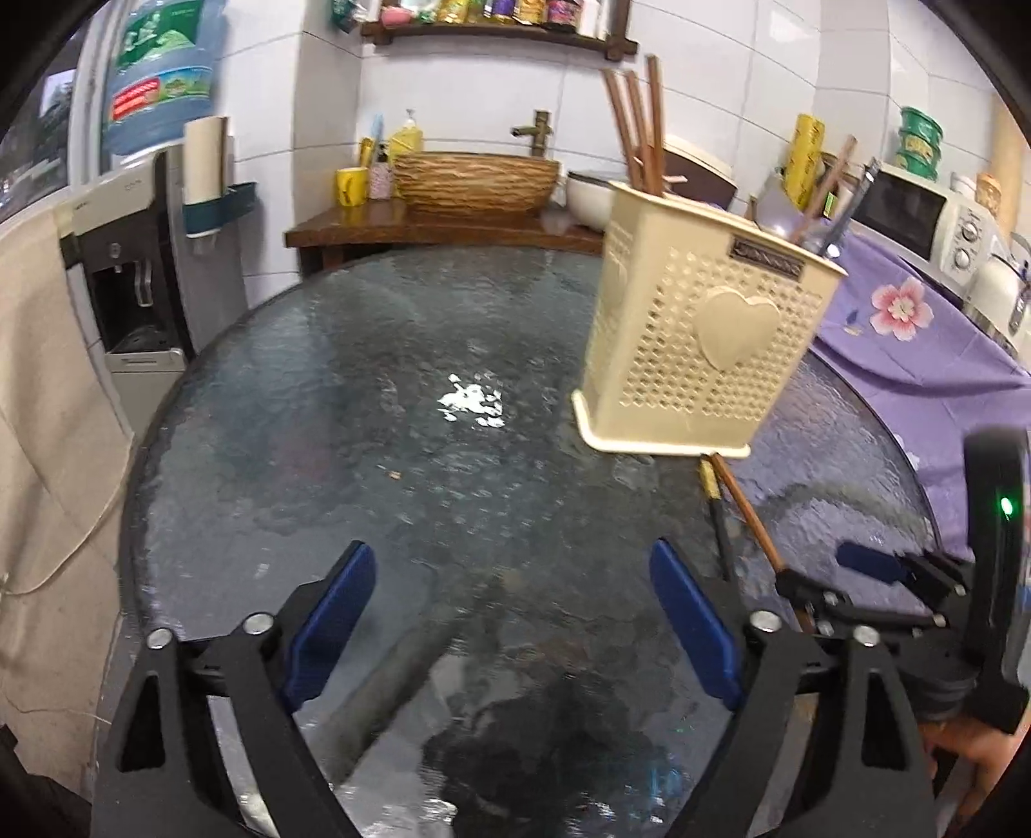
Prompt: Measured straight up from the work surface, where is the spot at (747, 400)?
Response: about 5.2 cm

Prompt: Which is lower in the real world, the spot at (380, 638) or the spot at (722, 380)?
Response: the spot at (380, 638)

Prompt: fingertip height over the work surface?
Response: about 5.5 cm

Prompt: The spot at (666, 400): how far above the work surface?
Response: about 4.4 cm

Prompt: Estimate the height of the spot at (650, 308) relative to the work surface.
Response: about 10.1 cm

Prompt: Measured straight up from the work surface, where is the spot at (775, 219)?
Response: about 16.5 cm

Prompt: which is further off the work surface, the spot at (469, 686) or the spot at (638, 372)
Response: the spot at (638, 372)

